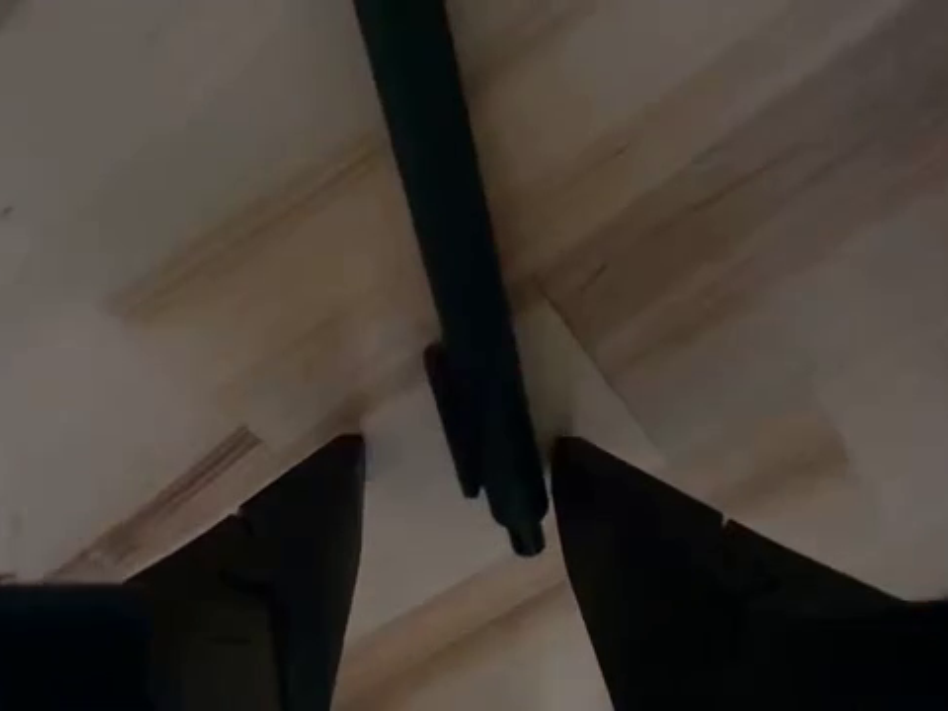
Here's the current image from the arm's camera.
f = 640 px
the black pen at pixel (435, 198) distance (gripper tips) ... 5.1 cm
